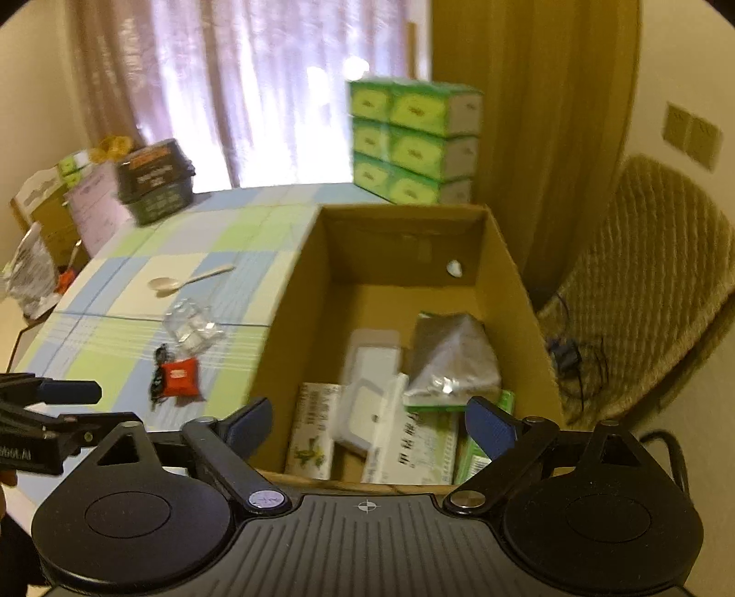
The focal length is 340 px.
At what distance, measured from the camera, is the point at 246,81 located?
1.255 m

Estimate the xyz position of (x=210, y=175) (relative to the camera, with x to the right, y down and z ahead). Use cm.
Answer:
(-80.8, -74.1, 155.3)

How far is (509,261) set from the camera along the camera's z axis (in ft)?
1.042

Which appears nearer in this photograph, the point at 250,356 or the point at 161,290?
the point at 250,356

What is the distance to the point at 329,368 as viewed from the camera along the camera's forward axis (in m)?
0.398

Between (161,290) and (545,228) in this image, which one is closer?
(161,290)

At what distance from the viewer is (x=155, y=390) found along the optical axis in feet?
1.206

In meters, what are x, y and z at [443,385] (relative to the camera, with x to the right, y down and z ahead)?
(0.067, 0.057, 0.287)

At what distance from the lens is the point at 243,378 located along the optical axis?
1.295ft

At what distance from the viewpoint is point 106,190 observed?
115.0 cm

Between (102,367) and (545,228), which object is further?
(545,228)

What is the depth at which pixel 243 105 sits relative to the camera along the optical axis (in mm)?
1335

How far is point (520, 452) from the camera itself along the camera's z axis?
0.073 meters

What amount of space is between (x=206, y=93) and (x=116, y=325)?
1.364m

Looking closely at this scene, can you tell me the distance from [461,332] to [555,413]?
0.146m

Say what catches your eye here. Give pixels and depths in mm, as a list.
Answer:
- cardboard box [294, 294]: 331 mm
- silver foil pouch [453, 363]: 302 mm
- white tray [372, 386]: 320 mm

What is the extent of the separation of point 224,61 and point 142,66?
502mm

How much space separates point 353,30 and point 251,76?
1.664 feet
